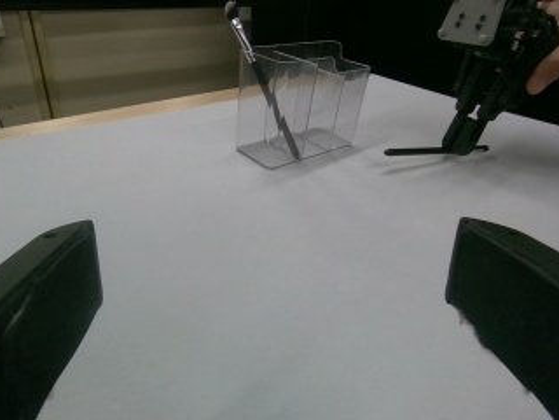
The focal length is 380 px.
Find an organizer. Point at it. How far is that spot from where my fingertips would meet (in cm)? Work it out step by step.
Where the fingertips would meet: pixel (268, 235), depth ≈ 11.4 cm
Organizer: pixel (317, 83), depth ≈ 34.3 cm
Forward = object depth − fingertip depth = 34.3 − 11.4 = 22.9 cm
Right of the fingertips ≈ 6.4 cm
Down from the fingertips ≈ -12.3 cm
Straight-line distance = √(forward² + right² + down²) = √(22.9² + 6.4² + (-12.3)²) = 26.8 cm
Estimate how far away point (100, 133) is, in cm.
41.4
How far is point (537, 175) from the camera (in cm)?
39.0
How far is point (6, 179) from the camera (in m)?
0.325
